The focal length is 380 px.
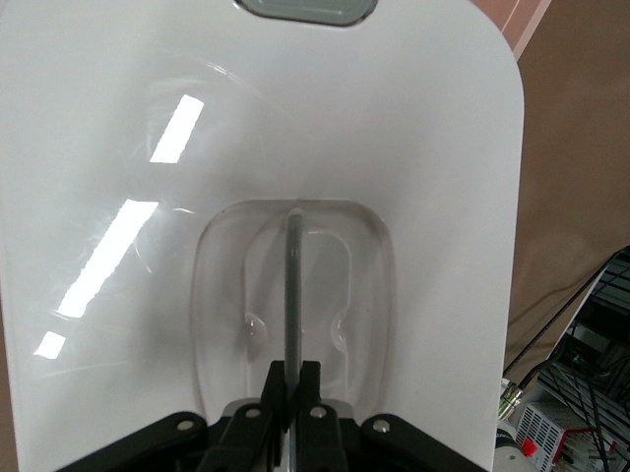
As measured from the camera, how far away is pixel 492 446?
0.222 metres

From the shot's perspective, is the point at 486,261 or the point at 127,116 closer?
the point at 127,116

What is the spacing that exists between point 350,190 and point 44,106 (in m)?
0.133

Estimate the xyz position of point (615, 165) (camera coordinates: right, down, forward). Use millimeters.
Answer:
(542, -136, 689)

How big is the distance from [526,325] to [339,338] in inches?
26.18

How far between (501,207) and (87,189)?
0.193 meters

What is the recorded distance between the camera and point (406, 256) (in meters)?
0.193

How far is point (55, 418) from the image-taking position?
0.173 m

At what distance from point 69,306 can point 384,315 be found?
15.0cm

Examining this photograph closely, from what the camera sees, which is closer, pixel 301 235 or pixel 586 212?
pixel 301 235

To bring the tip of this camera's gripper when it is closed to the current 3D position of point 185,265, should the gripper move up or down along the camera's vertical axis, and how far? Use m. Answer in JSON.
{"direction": "up", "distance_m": 0.050}

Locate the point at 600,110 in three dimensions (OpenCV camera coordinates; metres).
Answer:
(0.482, -0.221, 0.644)

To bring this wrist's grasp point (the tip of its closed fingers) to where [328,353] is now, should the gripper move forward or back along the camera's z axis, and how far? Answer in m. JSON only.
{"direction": "forward", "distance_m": 0.033}

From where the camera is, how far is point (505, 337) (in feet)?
0.671

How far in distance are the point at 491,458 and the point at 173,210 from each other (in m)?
0.227

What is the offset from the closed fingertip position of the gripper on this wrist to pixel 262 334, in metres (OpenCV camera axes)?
(-0.017, -0.016, 0.023)

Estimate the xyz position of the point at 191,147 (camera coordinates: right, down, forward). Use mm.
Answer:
(-57, -42, 171)

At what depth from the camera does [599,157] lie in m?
0.672

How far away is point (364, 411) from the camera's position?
8.00 inches

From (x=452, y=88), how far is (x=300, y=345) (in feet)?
0.442

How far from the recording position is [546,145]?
0.628m

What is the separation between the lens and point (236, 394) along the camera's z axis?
190 mm

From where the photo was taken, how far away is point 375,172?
0.607 ft

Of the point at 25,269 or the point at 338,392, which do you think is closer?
the point at 25,269

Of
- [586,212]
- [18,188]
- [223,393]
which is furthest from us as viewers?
[586,212]

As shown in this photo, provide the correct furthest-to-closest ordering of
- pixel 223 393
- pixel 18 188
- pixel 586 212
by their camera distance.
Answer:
pixel 586 212 → pixel 223 393 → pixel 18 188

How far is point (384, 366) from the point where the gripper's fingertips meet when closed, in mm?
58
